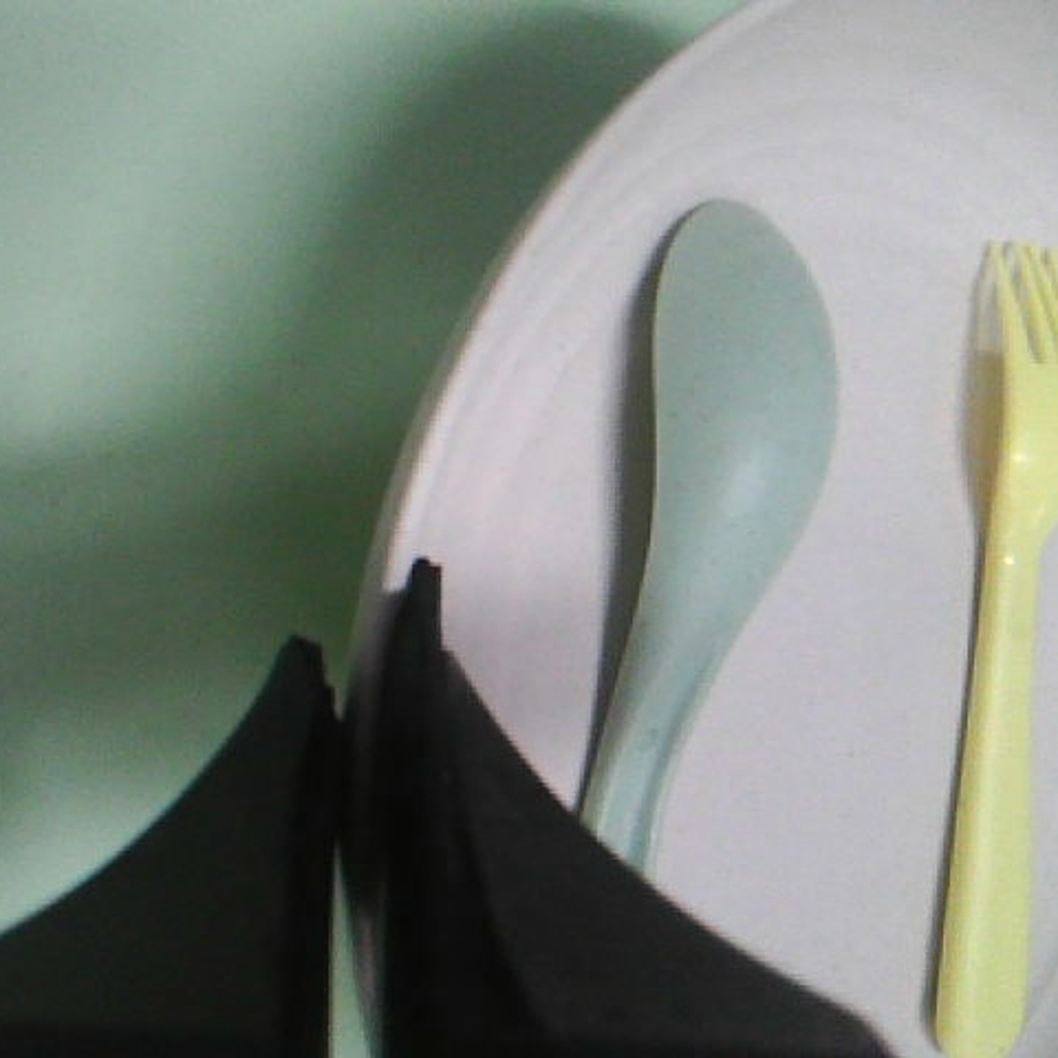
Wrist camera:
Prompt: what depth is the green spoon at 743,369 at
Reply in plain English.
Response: The distance from the camera to the green spoon at 743,369 is 17.0 cm.

